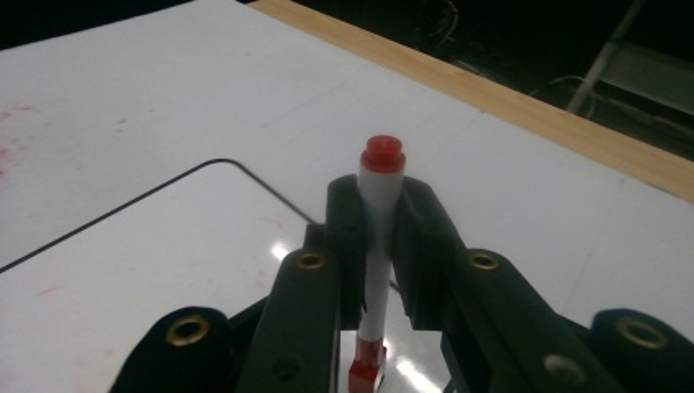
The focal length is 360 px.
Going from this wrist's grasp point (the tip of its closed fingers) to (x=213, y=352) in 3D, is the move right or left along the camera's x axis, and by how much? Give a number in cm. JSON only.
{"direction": "left", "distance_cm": 2.9}

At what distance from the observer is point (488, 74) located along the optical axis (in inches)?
65.44

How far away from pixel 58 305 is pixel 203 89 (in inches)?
8.41

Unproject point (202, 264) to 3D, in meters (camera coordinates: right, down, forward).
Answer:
(-0.079, 0.037, 0.195)

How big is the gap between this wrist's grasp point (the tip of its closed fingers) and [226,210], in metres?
0.14

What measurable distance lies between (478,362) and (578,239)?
0.21m

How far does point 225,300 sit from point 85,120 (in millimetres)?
212

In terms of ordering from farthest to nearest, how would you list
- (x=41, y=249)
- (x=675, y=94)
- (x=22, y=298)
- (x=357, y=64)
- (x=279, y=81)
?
(x=675, y=94)
(x=357, y=64)
(x=279, y=81)
(x=41, y=249)
(x=22, y=298)

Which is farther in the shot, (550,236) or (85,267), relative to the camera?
(550,236)

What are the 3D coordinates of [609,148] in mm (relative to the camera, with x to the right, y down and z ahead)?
(242, -44, 324)

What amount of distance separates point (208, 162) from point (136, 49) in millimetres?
211

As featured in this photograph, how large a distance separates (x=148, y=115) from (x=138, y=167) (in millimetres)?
66

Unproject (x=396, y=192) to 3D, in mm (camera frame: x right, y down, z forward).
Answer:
(13, -1, 91)

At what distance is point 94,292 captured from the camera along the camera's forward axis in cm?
18.0

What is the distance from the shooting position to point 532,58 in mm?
1521

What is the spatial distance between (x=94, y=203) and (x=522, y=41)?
173.5cm

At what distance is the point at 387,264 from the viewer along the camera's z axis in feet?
0.33

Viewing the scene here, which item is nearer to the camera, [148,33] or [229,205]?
[229,205]

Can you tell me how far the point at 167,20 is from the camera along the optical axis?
0.42 m

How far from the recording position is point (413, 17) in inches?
60.48

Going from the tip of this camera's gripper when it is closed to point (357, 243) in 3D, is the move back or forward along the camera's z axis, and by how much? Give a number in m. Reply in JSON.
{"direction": "back", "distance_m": 0.034}

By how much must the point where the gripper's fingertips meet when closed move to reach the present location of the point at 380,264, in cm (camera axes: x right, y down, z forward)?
(0.1, 1.2, -1.3)

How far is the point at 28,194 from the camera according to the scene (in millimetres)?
226

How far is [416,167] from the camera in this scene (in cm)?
26.5

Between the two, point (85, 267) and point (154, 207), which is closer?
point (85, 267)

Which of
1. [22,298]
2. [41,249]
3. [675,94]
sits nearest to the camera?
[22,298]

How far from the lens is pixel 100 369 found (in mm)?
155
